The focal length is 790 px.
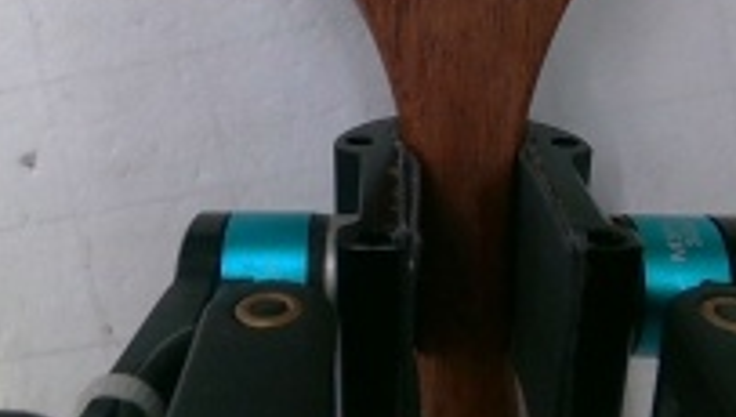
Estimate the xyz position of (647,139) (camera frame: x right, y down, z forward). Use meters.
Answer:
(0.038, -0.010, 0.107)

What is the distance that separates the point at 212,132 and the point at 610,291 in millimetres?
64

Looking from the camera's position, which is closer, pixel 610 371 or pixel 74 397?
pixel 610 371

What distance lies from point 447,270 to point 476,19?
0.088ft

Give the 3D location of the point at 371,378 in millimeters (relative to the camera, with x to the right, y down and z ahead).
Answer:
(0, 15, 73)

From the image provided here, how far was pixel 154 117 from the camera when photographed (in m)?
0.112

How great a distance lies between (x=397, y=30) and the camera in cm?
8.2

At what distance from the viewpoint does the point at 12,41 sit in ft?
0.368

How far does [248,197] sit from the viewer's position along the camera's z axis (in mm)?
113

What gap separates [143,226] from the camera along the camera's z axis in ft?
0.378

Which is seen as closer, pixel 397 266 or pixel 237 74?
pixel 397 266

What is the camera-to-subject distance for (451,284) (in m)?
0.086

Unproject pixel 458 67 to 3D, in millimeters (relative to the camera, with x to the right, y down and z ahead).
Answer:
(10, -15, 82)

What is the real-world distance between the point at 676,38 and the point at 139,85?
0.075 metres

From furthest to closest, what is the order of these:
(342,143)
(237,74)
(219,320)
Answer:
1. (237,74)
2. (342,143)
3. (219,320)

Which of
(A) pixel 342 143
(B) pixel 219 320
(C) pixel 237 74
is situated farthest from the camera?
(C) pixel 237 74

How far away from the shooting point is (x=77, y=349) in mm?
119

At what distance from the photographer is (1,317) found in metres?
0.119

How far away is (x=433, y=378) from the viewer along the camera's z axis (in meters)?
0.088

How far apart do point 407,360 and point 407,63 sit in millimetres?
31

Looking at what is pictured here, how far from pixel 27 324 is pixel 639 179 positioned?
3.60 inches

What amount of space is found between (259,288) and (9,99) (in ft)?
0.213
